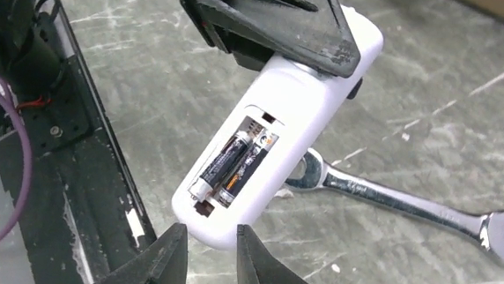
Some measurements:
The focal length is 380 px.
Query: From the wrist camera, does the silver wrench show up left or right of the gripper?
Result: right
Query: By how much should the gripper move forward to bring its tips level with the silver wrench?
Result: 9.5 centimeters
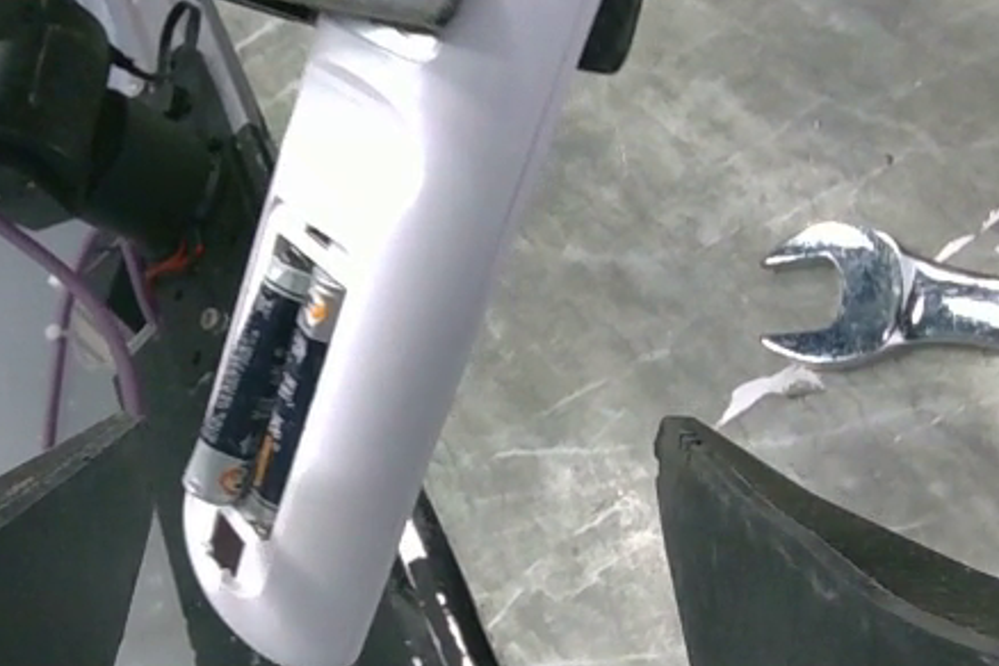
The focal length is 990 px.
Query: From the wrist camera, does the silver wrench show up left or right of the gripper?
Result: right
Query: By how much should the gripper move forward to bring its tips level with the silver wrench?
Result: 9.8 centimeters
